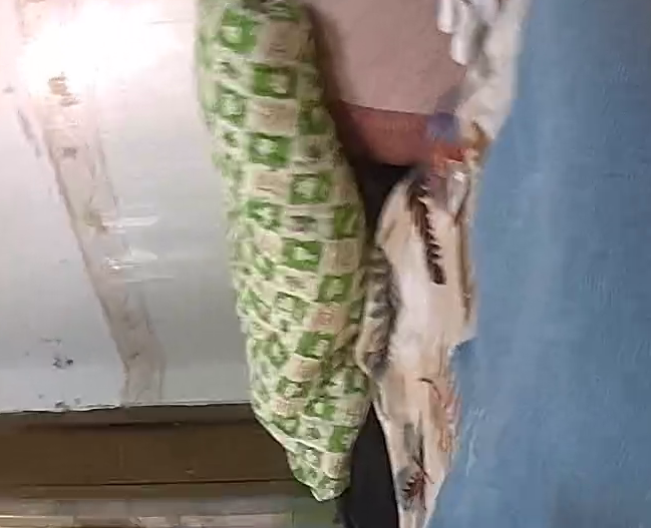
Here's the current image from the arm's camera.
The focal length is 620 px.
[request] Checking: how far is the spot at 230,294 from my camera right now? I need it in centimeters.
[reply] Approximately 134 centimeters
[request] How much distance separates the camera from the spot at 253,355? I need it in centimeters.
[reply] Approximately 82 centimeters
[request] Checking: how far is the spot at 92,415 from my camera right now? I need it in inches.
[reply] Approximately 58 inches
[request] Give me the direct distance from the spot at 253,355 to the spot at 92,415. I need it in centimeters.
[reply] Approximately 85 centimeters
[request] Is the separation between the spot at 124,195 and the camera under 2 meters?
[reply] Yes
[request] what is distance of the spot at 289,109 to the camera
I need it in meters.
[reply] Approximately 0.59 meters
